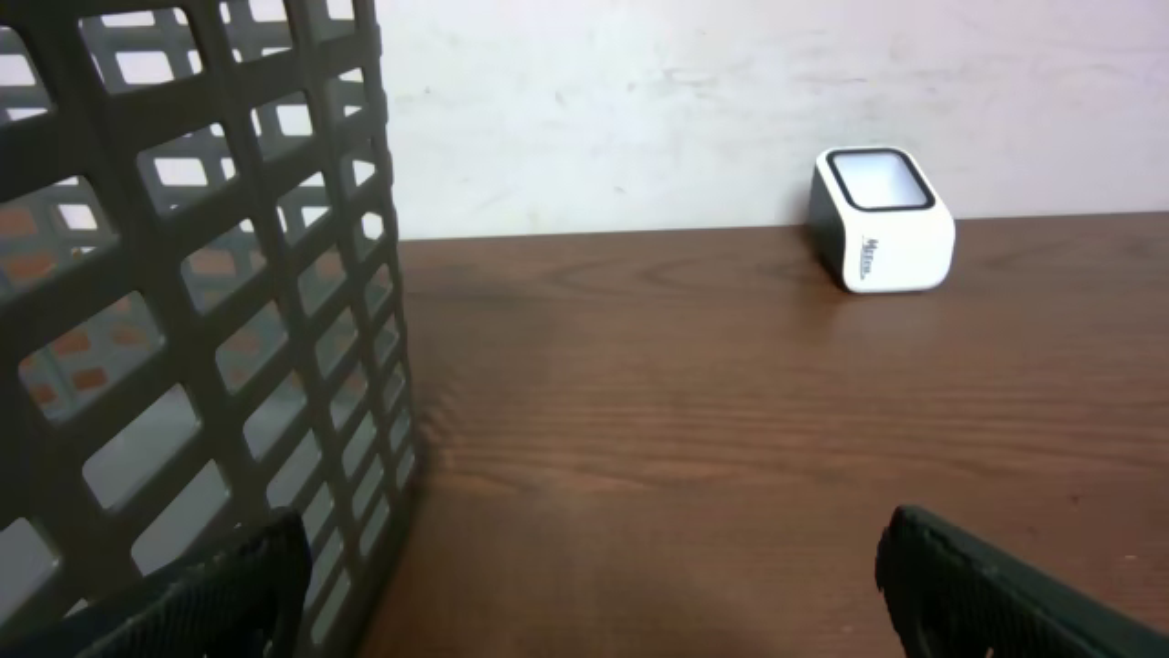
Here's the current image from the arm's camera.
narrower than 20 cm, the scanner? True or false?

True.

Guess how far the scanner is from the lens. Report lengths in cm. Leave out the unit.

46.2

